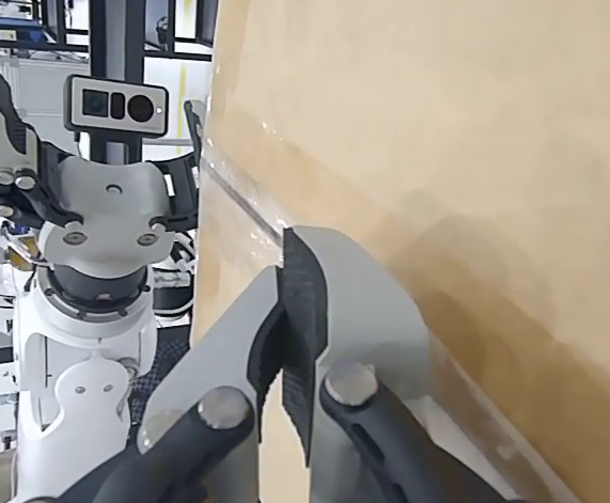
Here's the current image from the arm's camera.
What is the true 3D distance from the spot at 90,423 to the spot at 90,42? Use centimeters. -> 75.2 cm
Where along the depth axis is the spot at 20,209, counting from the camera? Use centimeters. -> 26.6 cm
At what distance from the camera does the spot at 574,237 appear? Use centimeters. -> 8.2 cm
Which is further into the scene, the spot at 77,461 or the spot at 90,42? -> The spot at 90,42
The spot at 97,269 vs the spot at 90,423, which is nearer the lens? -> The spot at 97,269
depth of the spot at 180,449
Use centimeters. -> 7.6 cm
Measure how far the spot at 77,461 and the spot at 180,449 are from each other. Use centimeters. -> 35.4 cm
